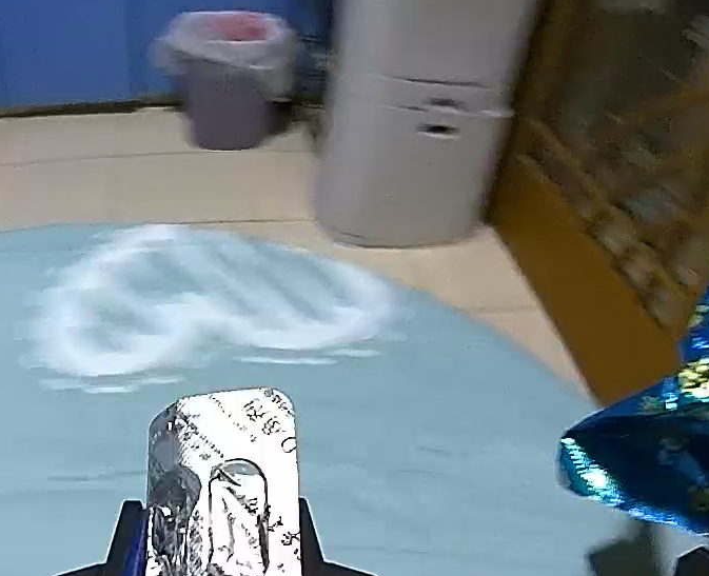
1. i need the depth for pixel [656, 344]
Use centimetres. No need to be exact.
97 cm.
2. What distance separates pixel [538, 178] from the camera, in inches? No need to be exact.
50 in.
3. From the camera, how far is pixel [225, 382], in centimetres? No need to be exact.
25 cm.
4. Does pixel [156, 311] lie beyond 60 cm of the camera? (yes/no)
No.
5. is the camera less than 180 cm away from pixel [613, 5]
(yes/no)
Yes.
